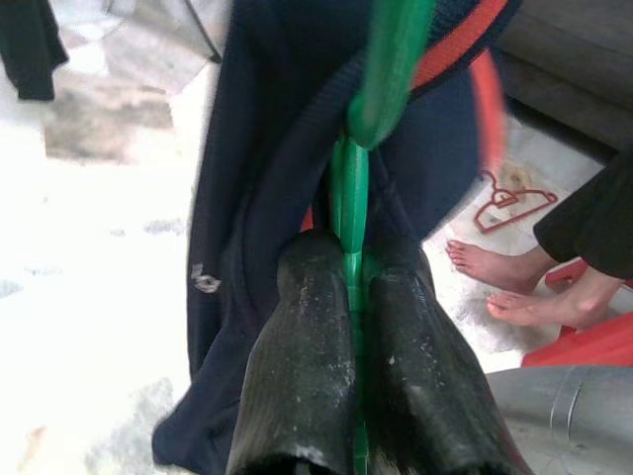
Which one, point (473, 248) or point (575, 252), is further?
point (473, 248)

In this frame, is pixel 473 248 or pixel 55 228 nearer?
pixel 55 228

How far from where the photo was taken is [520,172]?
1268 mm

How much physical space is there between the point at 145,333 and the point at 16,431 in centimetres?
23.5

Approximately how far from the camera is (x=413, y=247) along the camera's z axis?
0.09 meters

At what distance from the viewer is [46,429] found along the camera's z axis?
644 millimetres

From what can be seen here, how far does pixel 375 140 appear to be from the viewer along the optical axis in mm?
71

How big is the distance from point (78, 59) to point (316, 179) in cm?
126.6

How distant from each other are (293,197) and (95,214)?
895 mm

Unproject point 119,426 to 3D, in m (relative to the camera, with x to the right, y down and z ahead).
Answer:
(-0.335, 0.315, 0.670)

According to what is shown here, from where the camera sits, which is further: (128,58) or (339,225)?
(128,58)

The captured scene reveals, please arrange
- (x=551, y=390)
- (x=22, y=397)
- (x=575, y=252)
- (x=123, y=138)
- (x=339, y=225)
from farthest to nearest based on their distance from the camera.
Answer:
(x=123, y=138) > (x=575, y=252) > (x=22, y=397) > (x=551, y=390) > (x=339, y=225)

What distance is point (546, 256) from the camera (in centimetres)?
89.3

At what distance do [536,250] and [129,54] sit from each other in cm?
120.0

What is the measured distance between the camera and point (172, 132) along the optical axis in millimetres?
1010

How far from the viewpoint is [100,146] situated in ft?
3.09

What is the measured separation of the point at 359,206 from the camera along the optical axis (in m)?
0.08

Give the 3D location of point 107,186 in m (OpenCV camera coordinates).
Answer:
(-0.474, -0.122, 0.894)

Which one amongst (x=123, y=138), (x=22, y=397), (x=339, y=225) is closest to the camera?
(x=339, y=225)

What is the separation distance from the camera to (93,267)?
797mm

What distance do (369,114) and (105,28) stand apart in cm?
140.2

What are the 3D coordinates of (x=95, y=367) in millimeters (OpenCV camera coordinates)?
(-396, 228, 706)

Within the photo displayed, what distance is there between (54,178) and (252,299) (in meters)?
0.95
